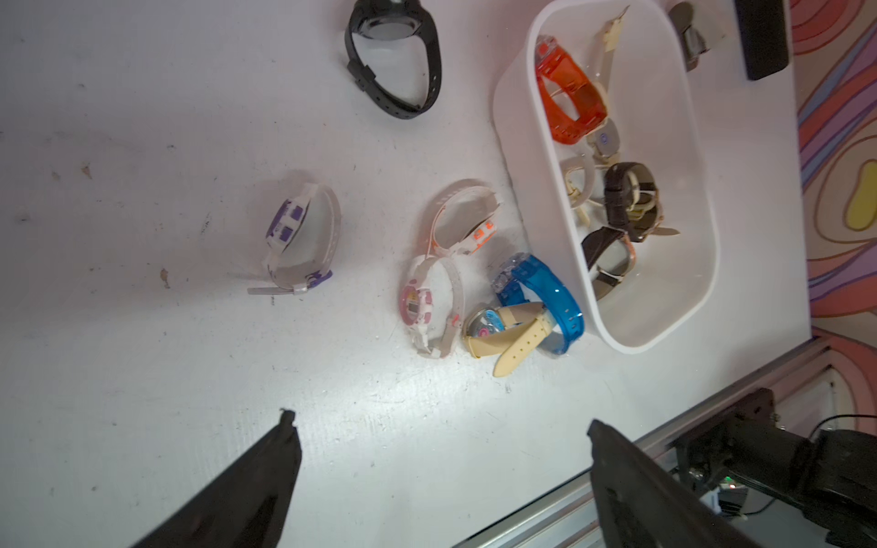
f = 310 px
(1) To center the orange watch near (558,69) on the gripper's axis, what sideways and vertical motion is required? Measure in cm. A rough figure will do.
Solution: 10 cm right, 11 cm up
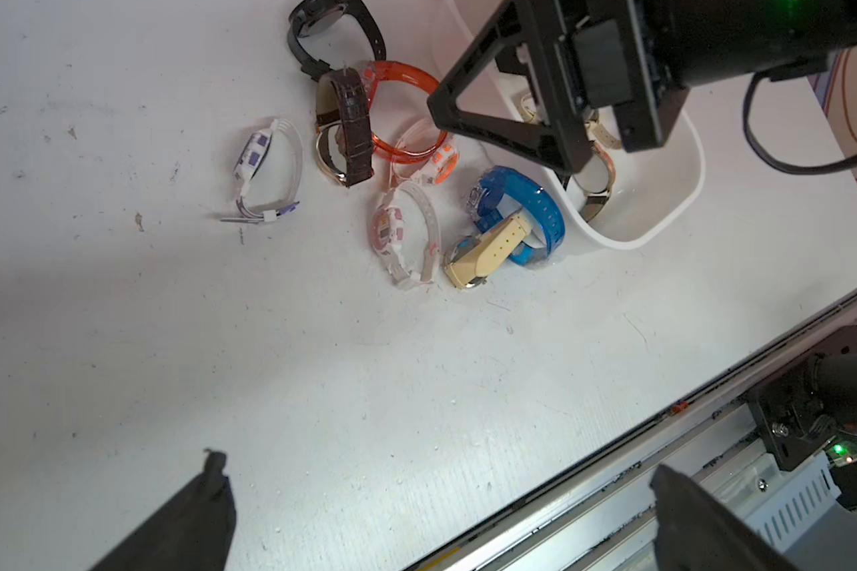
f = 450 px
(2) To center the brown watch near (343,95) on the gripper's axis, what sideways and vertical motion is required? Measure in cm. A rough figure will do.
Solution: 6 cm left, 4 cm up
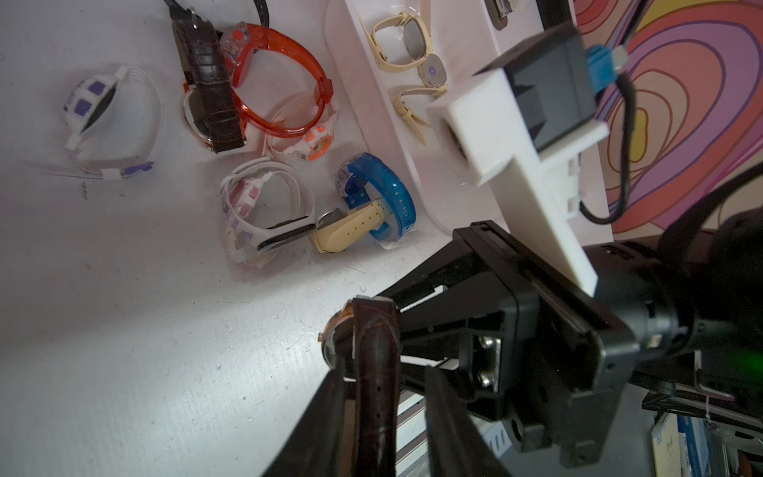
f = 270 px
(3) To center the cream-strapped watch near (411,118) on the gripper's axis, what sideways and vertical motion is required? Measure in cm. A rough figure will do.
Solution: 3 cm right, 6 cm up
